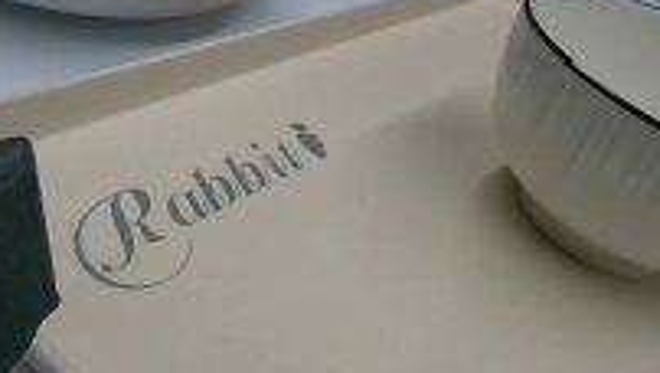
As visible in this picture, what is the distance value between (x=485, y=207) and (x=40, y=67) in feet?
0.508

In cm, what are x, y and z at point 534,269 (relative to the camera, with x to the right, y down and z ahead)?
(6.4, 2.6, 22.0)

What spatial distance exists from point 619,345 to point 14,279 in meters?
0.177

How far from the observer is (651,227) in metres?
0.195

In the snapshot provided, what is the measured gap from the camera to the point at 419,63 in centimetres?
32.1

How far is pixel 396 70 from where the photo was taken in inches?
12.10

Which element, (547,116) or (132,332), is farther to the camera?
(547,116)

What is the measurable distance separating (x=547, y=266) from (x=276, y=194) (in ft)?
0.292

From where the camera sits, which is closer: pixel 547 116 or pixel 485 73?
pixel 547 116

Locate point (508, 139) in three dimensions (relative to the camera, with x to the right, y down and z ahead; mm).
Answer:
(55, -15, 220)

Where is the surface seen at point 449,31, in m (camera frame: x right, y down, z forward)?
(0.061, -0.080, 0.365)

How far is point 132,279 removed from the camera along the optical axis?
0.557ft

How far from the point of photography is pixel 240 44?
262 mm

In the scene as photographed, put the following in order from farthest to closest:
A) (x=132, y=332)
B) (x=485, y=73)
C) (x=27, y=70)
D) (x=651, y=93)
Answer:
(x=485, y=73) > (x=651, y=93) > (x=27, y=70) > (x=132, y=332)

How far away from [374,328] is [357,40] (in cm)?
17.2

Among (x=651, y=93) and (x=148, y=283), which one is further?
(x=651, y=93)

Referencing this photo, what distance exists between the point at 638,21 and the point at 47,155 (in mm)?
214

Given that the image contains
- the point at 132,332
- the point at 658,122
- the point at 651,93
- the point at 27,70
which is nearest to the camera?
the point at 132,332

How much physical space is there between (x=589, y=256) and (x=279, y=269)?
10.6 centimetres

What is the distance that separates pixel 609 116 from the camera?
18.6 centimetres

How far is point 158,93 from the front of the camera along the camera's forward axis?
233 mm

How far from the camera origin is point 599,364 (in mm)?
194

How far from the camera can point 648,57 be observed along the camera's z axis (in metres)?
0.267
